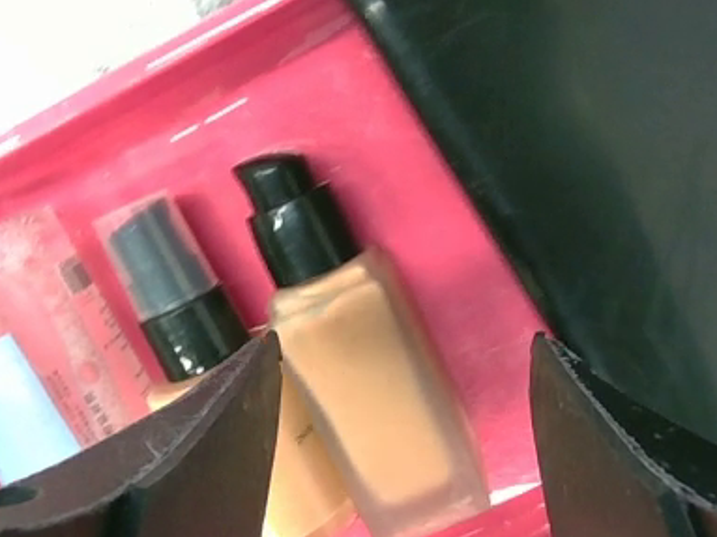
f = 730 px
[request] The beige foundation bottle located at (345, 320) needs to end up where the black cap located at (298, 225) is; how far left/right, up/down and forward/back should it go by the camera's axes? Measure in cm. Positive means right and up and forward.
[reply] -1.2, 2.3, 0.4
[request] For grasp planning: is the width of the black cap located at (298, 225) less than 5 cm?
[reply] Yes.
